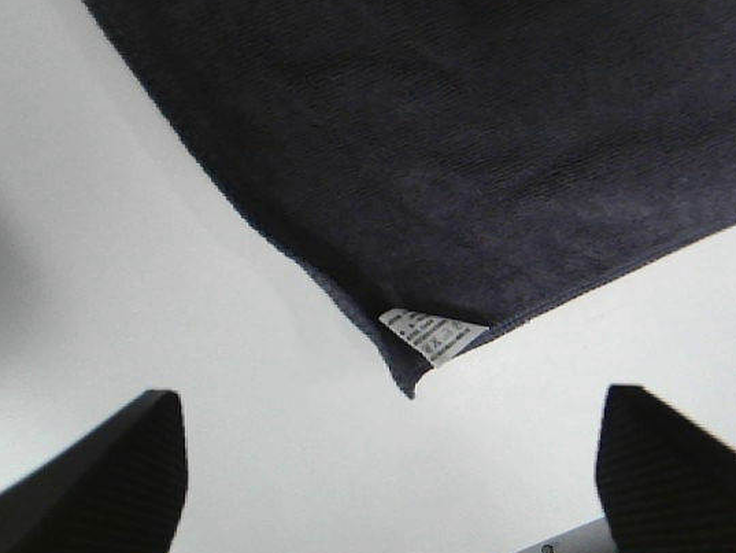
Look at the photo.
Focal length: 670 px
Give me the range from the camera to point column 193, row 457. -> Maybe 26.6cm.
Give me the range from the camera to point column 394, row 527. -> Maybe 28.2cm.
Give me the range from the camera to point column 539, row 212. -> Maybe 21.9cm.
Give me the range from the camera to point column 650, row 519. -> Maybe 10.1cm.
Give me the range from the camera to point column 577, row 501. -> Maybe 27.7cm.
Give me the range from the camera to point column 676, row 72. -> Maybe 19.9cm.
